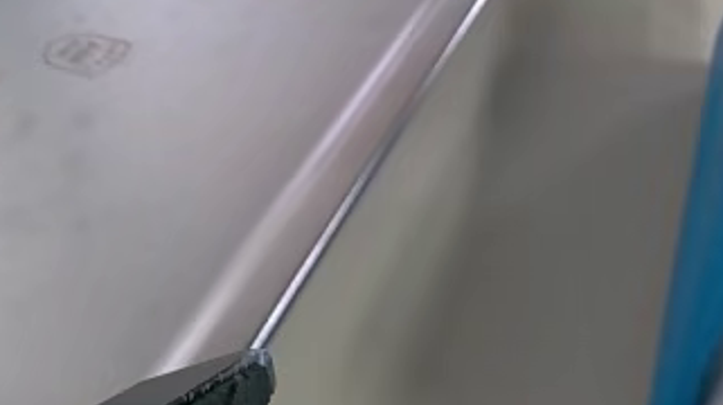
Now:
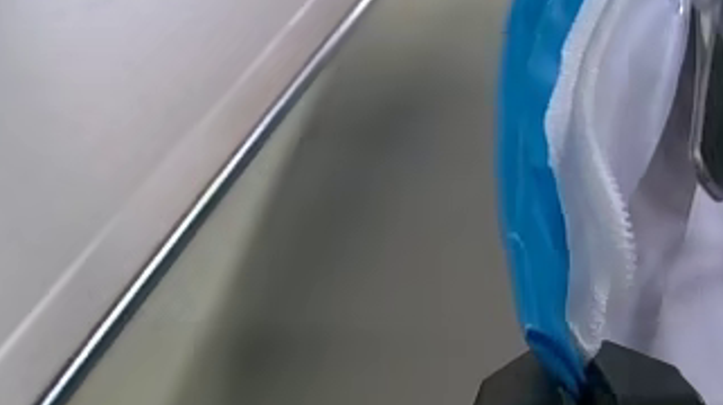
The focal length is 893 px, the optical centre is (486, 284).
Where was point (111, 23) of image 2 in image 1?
[232, 66]
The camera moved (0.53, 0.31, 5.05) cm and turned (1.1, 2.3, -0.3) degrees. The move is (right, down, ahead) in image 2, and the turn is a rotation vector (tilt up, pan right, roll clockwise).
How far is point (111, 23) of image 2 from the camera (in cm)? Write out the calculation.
Same point in image 1: (232, 66)
Lens distortion: small
With the camera's turn undone = (232, 66) rotated by (-1.1, -2.3, 0.3) degrees = (195, 80)
Disparity in x = 195 − 111 = 84 px
Pixels from centre = 195 − 486 = -291 px
Depth = (focal length × move right − pixels from centre × move ahead) ÷ disparity = (893 × 0.53 − (-291) × 5.05) ÷ 84 = (473.29 − (-1469.55)) ÷ 84 = 1942.84 ÷ 84 = 23.1 cm
